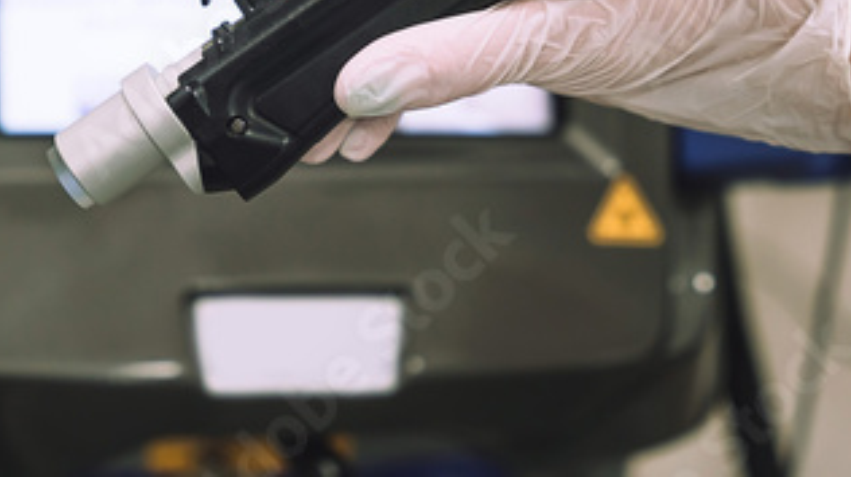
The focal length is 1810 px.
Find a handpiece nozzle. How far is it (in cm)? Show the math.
Position in the image: (125, 141)
Edges: (57, 181), (181, 66)
Apparent size = sqrt((181 - 57)**2 + (181 - 66)**2) = 169 px
Real size ~ 4.9 cm
Depth = focal length * real size / apparent size = 1810 * 4.9 / 169 = 52.5 cm
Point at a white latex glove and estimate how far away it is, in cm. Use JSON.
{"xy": [609, 33], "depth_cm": 56.5}
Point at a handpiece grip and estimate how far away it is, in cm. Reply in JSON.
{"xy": [367, 4], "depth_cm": 54.1}
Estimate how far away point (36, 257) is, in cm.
78.8
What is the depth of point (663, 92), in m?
0.593
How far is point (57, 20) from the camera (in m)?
0.802
